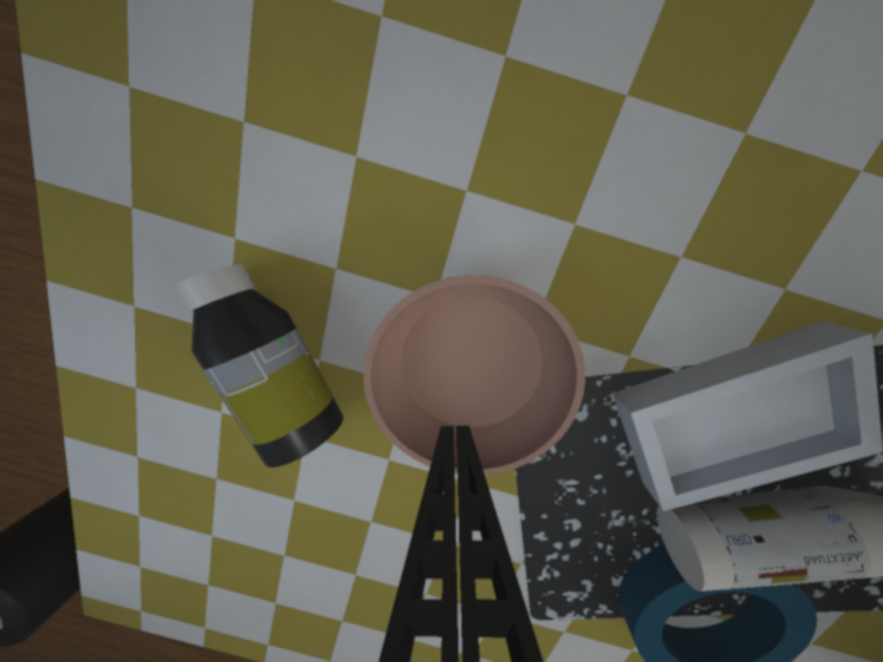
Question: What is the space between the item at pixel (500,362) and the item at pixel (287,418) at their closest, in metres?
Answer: around 0.024 m

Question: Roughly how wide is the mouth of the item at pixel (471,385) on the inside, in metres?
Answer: around 0.104 m

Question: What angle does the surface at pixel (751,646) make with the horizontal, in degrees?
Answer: around 90 degrees

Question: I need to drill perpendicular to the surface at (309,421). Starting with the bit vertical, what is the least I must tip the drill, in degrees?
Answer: around 53 degrees

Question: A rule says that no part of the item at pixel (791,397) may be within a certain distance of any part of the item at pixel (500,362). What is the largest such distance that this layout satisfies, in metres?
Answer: around 0.032 m

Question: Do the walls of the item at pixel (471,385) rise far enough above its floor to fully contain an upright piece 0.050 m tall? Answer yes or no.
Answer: no

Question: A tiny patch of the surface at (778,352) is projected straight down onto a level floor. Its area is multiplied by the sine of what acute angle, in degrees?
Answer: around 0 degrees

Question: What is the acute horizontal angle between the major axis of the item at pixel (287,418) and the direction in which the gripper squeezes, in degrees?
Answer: around 71 degrees

